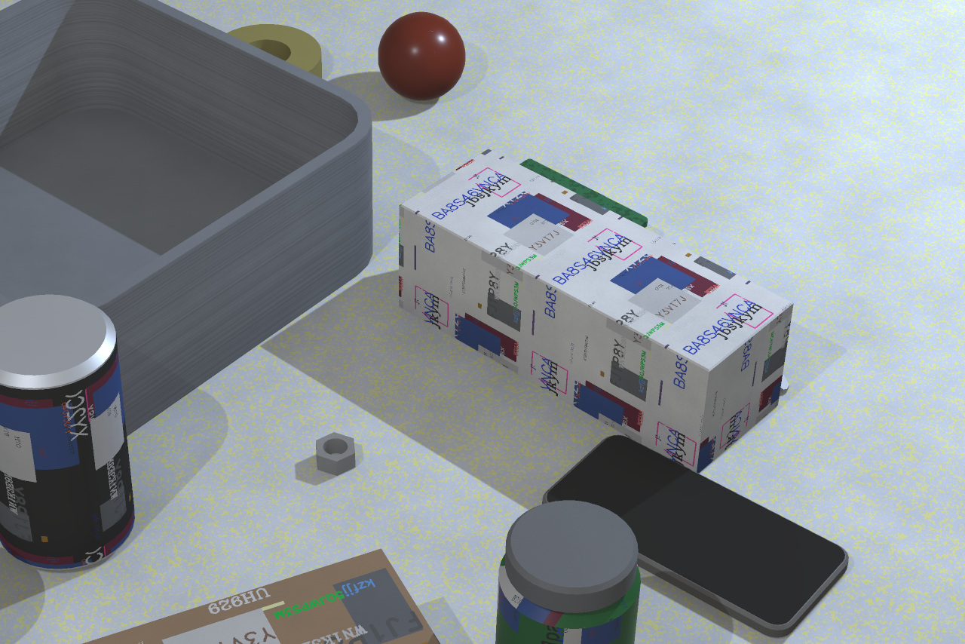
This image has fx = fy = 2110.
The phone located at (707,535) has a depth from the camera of 40.5 inches.
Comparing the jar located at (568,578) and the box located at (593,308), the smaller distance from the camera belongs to the jar.
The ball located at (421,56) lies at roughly 51.1 inches from the camera.
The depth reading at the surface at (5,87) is 49.4 inches.
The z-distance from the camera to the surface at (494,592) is 39.6 inches.
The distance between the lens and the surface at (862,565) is 40.4 inches.
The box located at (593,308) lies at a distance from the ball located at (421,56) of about 11.7 inches.
